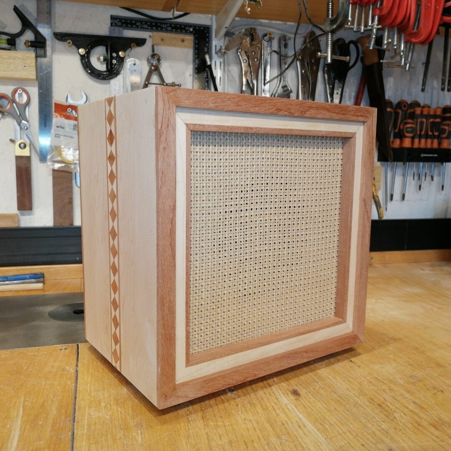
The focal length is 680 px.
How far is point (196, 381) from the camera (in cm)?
85.3
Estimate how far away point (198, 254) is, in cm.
85.6
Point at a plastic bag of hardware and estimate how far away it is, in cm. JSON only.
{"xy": [64, 138], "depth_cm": 125.6}
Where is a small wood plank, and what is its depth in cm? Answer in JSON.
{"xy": [62, 198], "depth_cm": 126.9}
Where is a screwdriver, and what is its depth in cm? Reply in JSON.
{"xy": [390, 127], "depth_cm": 140.7}
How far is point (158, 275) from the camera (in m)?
0.82
